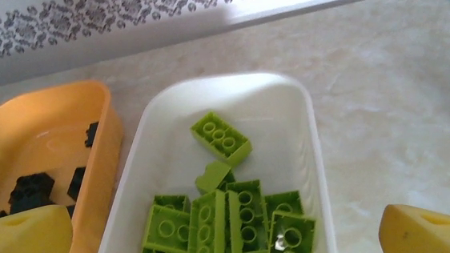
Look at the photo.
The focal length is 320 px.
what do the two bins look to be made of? They both look like plastic.
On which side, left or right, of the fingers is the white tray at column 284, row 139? right
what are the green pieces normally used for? building toy models
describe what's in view A white bin holding green toy bricks sits next to an orange bin with black pieces on a pale marbled surface, with yellow gripper fingers at the bottom corners.
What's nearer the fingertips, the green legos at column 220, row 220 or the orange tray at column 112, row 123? green legos
